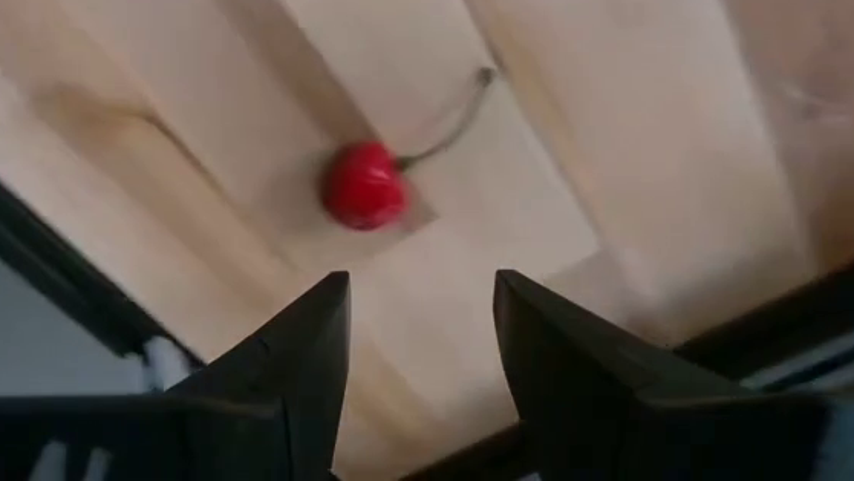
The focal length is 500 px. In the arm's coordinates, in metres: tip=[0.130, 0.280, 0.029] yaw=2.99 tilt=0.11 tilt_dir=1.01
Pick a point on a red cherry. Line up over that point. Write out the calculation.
Red cherry: at (368, 184)
Where the gripper would land: (422, 211)
Gap right in the image ≈ -0.015 m
Gap up in the image ≈ 0.016 m
Image right, in the arm's axes = (cos(yaw), sin(yaw)) = (cos(2.99), sin(2.99)) = (-0.989, 0.151)
Image up, in the arm's axes = (-sin(yaw), cos(yaw)) = (-0.151, -0.989)
Move = gap right · image right + gap up · image up = -0.015 · (-0.989, 0.151) + 0.016 · (-0.151, -0.989) = (0.012, -0.018) m
New position = tip + move = (0.130, 0.280) + (0.012, -0.018) = (0.142, 0.262) m
Distance to move = √(0.012² + (-0.018)²) = 0.022 m
Lined up before the move (within 0.02 m)? 0.022 ≥ 0.02, so no
